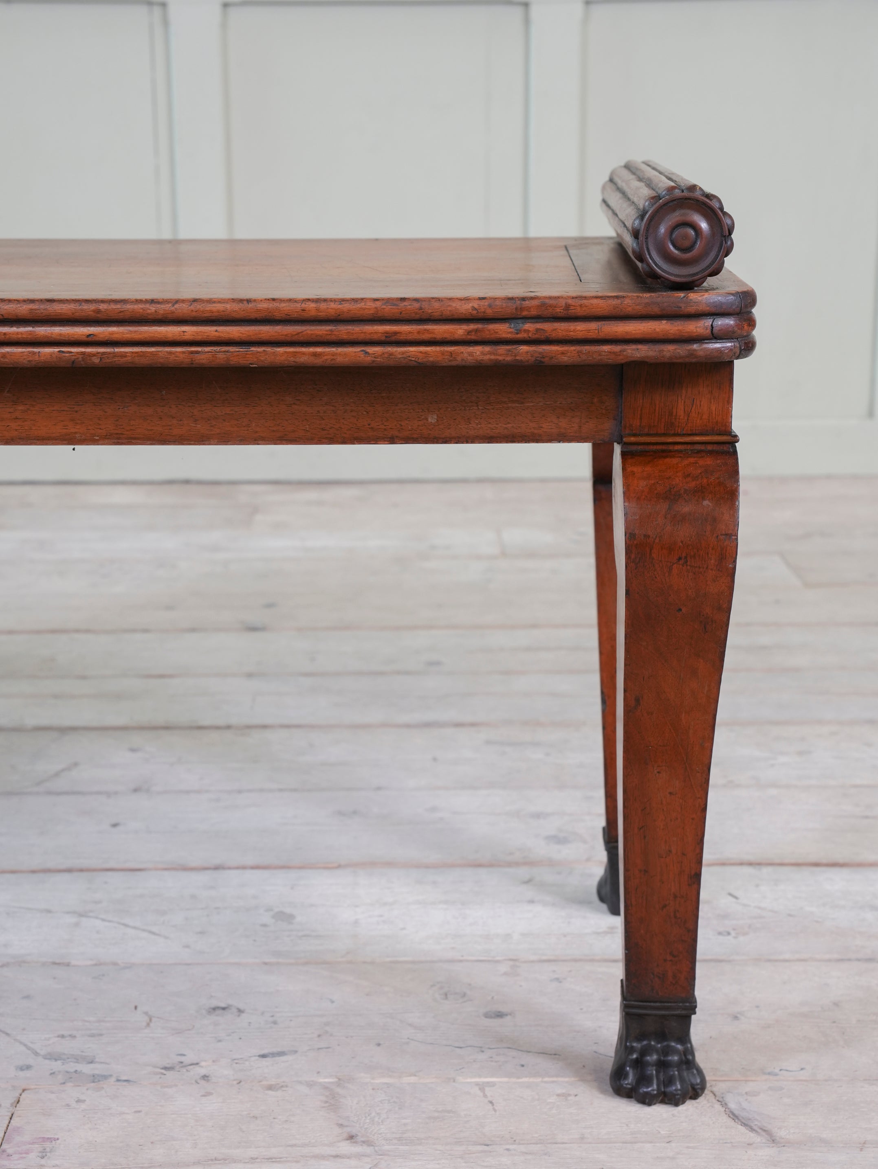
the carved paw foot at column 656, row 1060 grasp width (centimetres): 6
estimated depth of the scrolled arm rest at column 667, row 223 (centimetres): 104
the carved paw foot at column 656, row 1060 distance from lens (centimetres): 119
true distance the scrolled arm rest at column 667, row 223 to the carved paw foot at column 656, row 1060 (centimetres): 50
